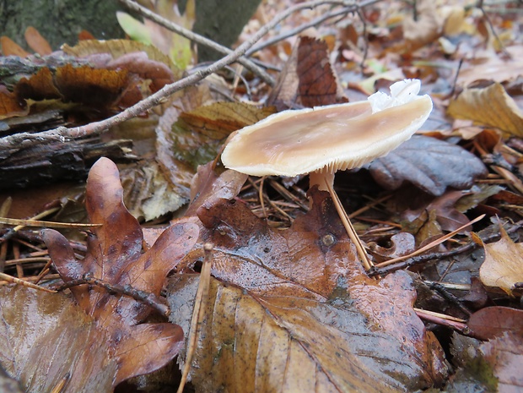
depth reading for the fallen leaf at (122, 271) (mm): 118
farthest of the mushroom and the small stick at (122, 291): mushroom
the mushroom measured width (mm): 72
